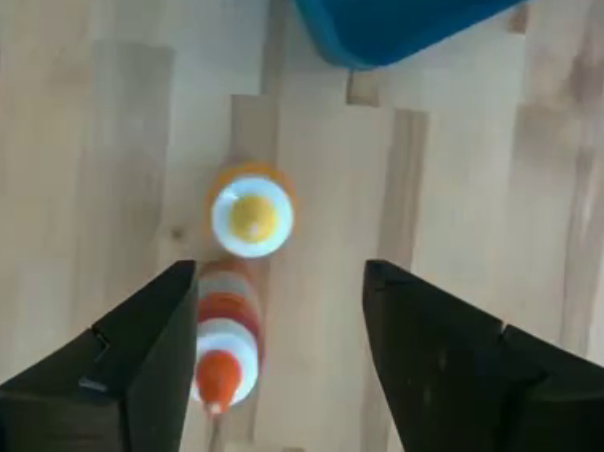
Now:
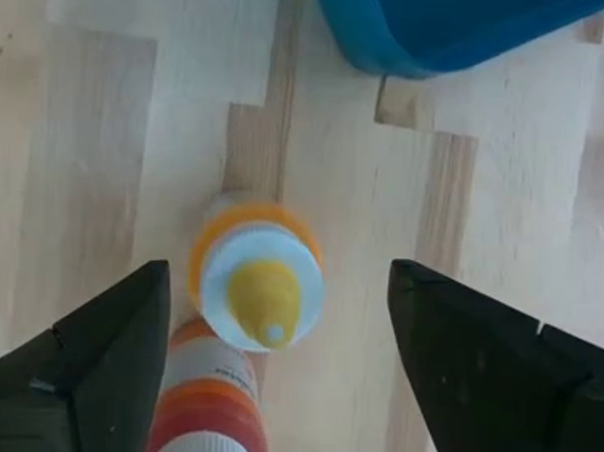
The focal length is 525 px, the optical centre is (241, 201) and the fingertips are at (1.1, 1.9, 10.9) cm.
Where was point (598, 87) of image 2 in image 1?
[525, 67]
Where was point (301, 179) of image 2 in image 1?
[290, 151]
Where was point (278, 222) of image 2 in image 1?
[275, 185]
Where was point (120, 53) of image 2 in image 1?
[145, 60]
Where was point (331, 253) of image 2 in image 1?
[317, 207]
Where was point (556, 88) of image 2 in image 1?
[491, 70]
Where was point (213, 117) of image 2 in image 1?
[219, 106]
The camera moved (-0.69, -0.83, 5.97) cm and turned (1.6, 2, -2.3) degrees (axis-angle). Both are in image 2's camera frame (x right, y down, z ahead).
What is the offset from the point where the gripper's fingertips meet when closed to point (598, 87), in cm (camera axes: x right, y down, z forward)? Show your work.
In image 1: (525, 67)
Lens distortion: small
With the camera's turn undone = (525, 67) rotated by (-1.6, -2, 2.3) degrees = (505, 96)
Disparity in x = 505 - 598 = -93 px
Pixels from centre = 505 - 241 = 264 px
Depth = (focal length × move right - pixels from centre × move ahead) / disparity = (525 × (-0.69) - 264 × 5.97) / (-93) = (-362.25 - 1576.08) / (-93) = -1938.33 / (-93) = 20.8 cm
Right of the camera ≈ 14.3 cm
Down from the camera ≈ -4.6 cm
From the fingertips = (right, down, depth) - fingertips = (14.3, -4.6, 20.8) - (1.1, 1.9, 10.9) = (13.2, -6.5, 9.9) cm
Would closing now pinch that exact spot? no
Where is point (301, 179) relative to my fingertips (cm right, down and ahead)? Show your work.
In image 1: (290, 151)
Lens distortion: small
With the camera's turn undone = (290, 151) rotated by (-1.6, -2, 2.3) degrees = (273, 167)
Disparity in x = 273 - 301 = -28 px
Pixels from centre = 273 - 241 = 32 px
Depth = (focal length × move right - pixels from centre × move ahead) / disparity = (525 × (-0.69) - 32 × 5.97) / (-28) = (-362.25 - 191.04) / (-28) = -553.29 / (-28) = 19.8 cm
Right of the camera = (x - centre x) × depth / focal length = (301 - 241) × 19.8 / 525 = 2.3 cm
Down from the camera = (y - centre y) × depth / focal length = (179 - 201) × 19.8 / 525 = -0.8 cm
From the fingertips = (right, down, depth) - fingertips = (2.3, -0.8, 19.8) - (1.1, 1.9, 10.9) = (1.2, -2.7, 8.9) cm
Would closing now pinch that exact spot? no
